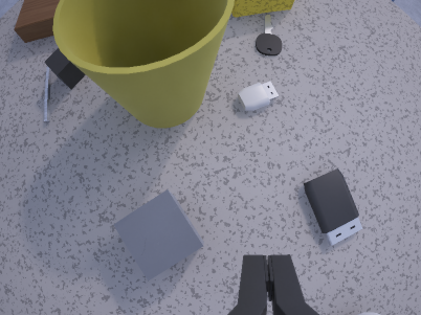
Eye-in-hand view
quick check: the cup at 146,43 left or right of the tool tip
left

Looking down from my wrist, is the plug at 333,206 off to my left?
no

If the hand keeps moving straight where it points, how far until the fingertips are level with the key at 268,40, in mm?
about 162 mm

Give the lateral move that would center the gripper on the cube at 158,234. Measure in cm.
5.9 cm left

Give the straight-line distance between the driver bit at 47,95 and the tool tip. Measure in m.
about 0.217 m

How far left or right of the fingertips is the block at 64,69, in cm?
14.6 cm left

